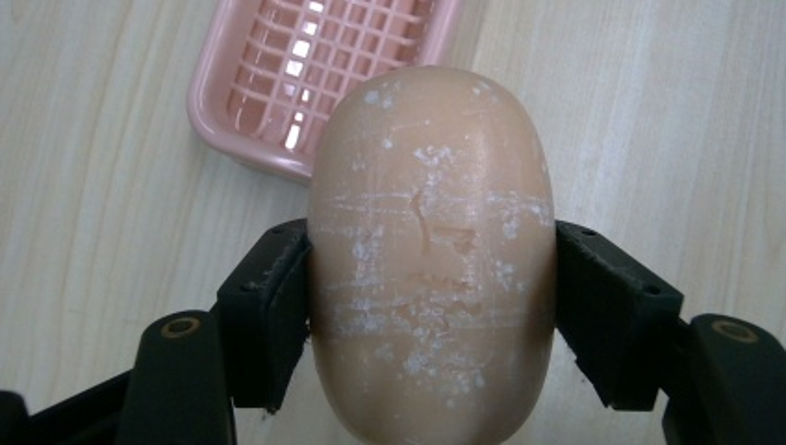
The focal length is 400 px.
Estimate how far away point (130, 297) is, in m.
0.178
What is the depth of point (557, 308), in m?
0.090
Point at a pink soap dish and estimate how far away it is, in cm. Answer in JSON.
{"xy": [290, 50], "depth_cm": 16.8}
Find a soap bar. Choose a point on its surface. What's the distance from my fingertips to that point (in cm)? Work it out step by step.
Where the fingertips would meet: at (427, 249), depth: about 11.4 cm
Soap bar: at (432, 262), depth: about 7.5 cm
Ahead = object depth - fingertip depth = 7.5 - 11.4 = -3.9 cm
Right of the fingertips: about -0.2 cm
Down from the fingertips: about 0.0 cm
Distance = sqrt(ahead^2 + right^2 + down^2) = sqrt((-3.9)^2 + (-0.2)^2 + 0.0^2) = 3.9 cm
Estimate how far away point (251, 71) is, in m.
0.166
